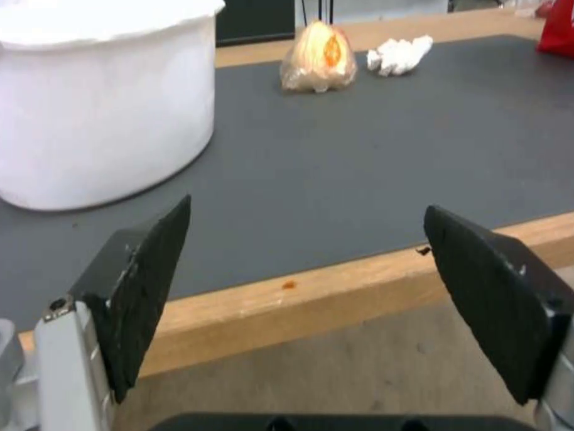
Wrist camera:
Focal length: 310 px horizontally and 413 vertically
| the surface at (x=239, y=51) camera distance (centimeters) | 58.5 |
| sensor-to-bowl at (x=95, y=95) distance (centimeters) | 18.7 |
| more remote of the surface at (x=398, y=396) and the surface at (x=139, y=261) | surface at (x=398, y=396) |
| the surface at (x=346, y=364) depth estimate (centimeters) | 99.8 |
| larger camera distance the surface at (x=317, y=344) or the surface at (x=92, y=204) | surface at (x=317, y=344) |
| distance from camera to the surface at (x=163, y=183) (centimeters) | 24.8 |
